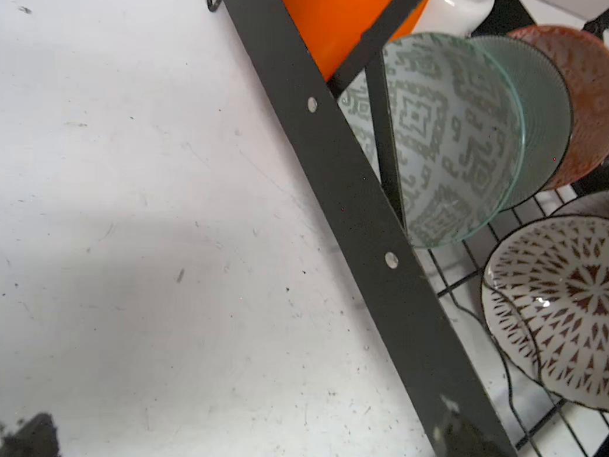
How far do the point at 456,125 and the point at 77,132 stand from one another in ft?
0.757

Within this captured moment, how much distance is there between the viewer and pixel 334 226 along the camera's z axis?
24.8 centimetres

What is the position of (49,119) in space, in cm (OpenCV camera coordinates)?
(-15.2, -6.0, 21.1)

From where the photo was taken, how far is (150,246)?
0.216 m

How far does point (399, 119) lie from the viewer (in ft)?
0.860

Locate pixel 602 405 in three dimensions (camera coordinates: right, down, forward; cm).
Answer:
(18.0, 10.1, 28.0)

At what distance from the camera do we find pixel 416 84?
0.842 feet

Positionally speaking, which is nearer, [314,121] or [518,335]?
[314,121]

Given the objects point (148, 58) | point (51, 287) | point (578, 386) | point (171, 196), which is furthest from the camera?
point (578, 386)

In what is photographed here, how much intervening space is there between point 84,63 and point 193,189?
0.106 m

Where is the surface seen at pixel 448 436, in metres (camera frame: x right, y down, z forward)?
(0.032, 0.045, 0.100)

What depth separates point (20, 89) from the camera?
0.208 meters

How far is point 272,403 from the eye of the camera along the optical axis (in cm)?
22.1

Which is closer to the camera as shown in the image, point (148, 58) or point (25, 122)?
point (25, 122)

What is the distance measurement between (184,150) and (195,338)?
11.1 centimetres

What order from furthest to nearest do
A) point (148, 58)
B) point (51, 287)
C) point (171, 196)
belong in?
point (148, 58) → point (171, 196) → point (51, 287)

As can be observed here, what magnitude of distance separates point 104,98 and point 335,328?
201 millimetres

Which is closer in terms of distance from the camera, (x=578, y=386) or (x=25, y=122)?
(x=25, y=122)

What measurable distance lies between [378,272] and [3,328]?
192mm

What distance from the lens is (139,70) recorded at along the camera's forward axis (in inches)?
9.90

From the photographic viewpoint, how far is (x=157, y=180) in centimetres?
23.1

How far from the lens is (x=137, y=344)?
0.196 m

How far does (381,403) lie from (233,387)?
9.5cm
